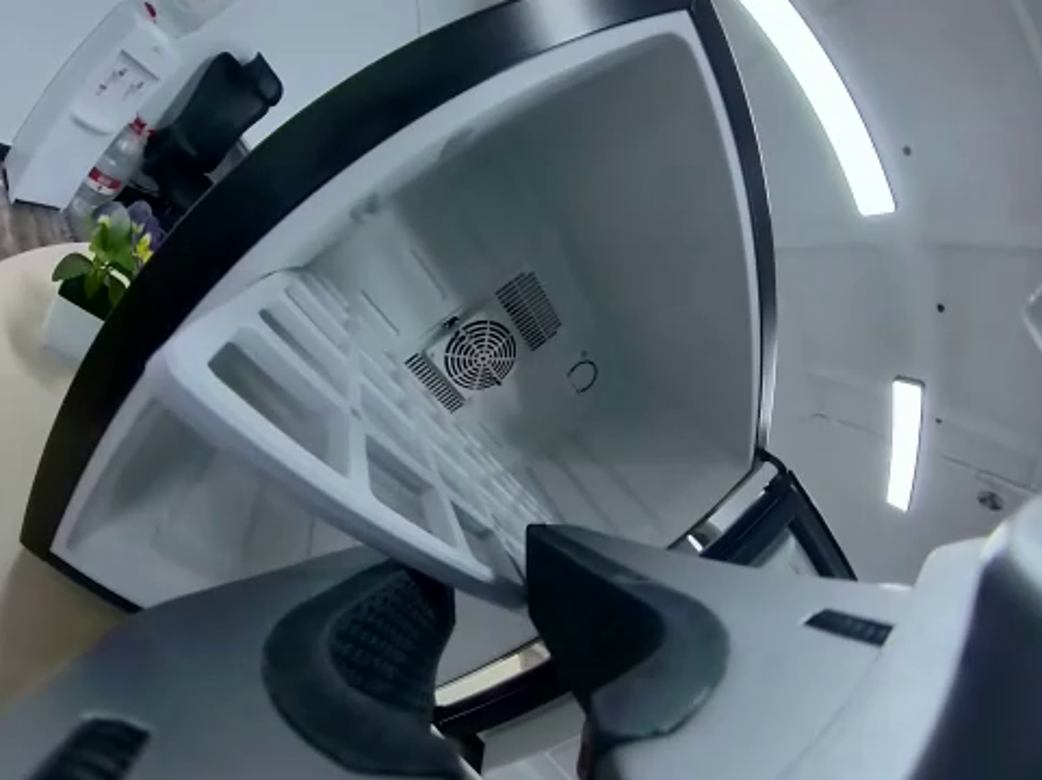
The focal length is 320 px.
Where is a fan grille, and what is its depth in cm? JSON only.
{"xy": [477, 358], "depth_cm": 34.7}
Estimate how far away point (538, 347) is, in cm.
37.3
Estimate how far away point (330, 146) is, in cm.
7.2
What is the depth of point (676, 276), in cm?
21.0
